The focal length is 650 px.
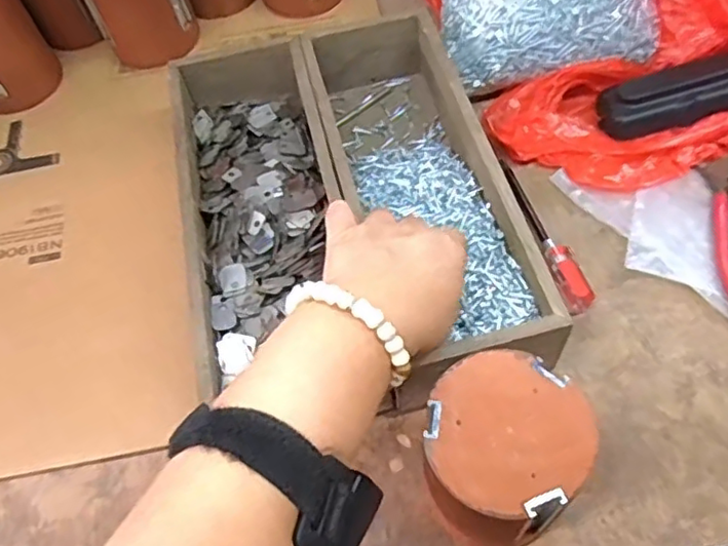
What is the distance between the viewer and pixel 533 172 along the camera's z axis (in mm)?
489

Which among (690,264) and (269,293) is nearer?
(269,293)

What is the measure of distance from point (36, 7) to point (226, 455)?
0.480m

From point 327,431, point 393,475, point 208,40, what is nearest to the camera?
point 327,431

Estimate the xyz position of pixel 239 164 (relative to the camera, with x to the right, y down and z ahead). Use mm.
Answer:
(-86, -75, 451)

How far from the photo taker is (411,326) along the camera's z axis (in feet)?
0.935

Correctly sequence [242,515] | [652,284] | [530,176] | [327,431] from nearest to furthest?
1. [242,515]
2. [327,431]
3. [652,284]
4. [530,176]

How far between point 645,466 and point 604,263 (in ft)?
0.465

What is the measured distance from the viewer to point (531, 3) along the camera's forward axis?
47.1 cm

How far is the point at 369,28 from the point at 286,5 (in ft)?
0.457

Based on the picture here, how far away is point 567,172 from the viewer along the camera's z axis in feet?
1.587

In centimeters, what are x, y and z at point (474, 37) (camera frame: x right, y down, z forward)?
(8.5, -18.0, 49.3)

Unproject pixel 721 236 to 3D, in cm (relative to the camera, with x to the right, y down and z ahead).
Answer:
(24.7, -2.5, 44.3)

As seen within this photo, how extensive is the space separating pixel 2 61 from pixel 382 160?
30.7 centimetres

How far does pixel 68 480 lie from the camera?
0.395 meters

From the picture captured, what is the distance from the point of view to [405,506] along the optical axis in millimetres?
376

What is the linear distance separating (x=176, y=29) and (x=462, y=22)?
0.239m

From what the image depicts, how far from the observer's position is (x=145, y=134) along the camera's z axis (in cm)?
52.5

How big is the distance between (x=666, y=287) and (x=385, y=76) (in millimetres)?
265

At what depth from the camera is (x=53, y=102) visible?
1.820 feet

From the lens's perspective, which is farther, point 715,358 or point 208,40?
point 208,40

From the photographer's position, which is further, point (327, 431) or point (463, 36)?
point (463, 36)

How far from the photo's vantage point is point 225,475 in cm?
22.3
